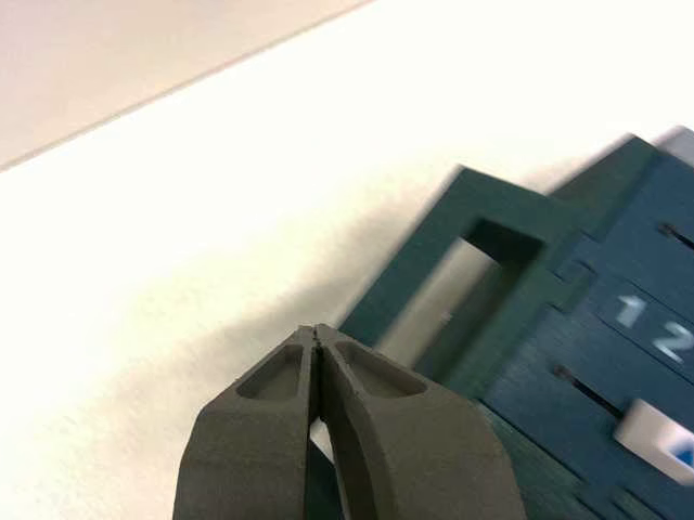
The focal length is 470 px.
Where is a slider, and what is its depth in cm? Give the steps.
Location: (670, 442)
Endpoints: (657, 468), (684, 427)
Apparent size = sqrt((684 - 657)^2 + (468 - 427)^2) = 49 px
True size: about 1.5 cm
Depth = focal length * true size / apparent size = 470 * 1.5 / 49 = 14.4 cm
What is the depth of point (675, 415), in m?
0.142
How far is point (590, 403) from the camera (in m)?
0.146
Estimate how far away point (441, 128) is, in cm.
25.5
